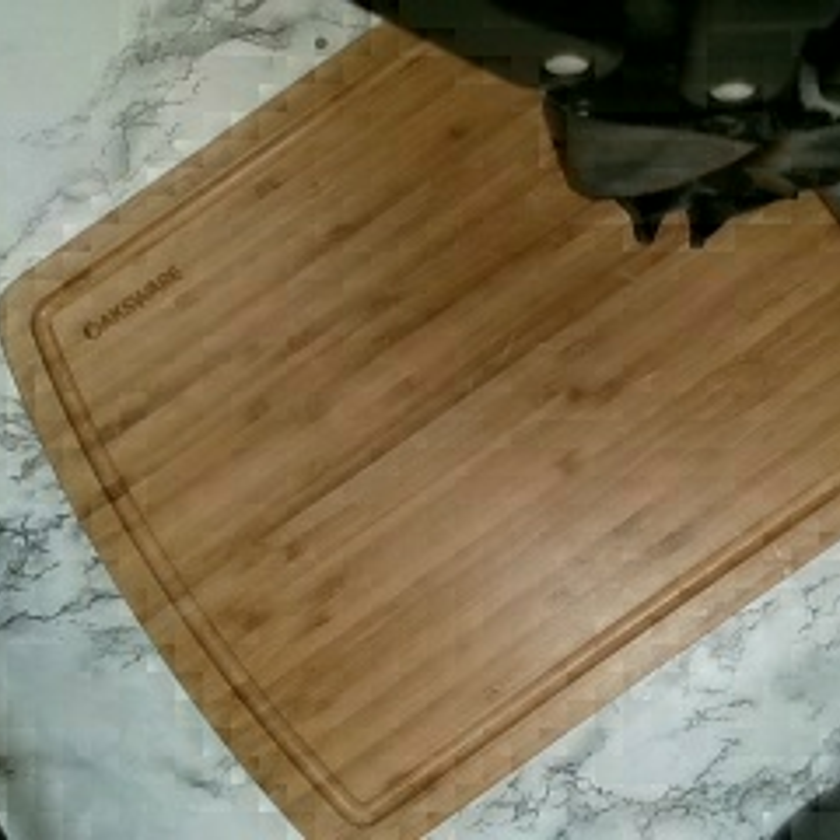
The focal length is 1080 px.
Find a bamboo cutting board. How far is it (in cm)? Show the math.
Location: (456, 439)
Edges: (269, 106), (661, 661)
Apparent size = sqrt((661 - 269)**2 + (661 - 106)**2) = 679 px
Physical size ~ 29.2 cm
Distance from the camera = focal length * physical size / apparent size = 1080 * 29.2 / 679 = 46.4 cm
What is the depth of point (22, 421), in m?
0.478
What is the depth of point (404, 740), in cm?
44.3
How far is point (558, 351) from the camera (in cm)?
45.3
